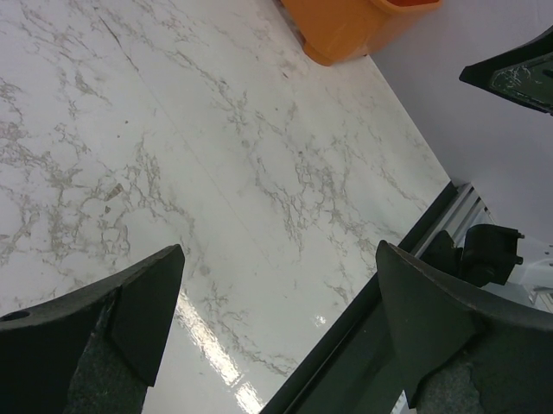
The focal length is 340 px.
Given the spot at pixel (371, 67) and the spot at pixel (421, 267), the farther one from the lens is the spot at pixel (371, 67).
The spot at pixel (119, 197) appears at a camera distance of 378mm.
Relative to the camera, the spot at pixel (438, 114) sits at a depth of 769mm.
In the depth comparison of the spot at pixel (328, 95) and the spot at pixel (70, 180), the closer one is the spot at pixel (70, 180).
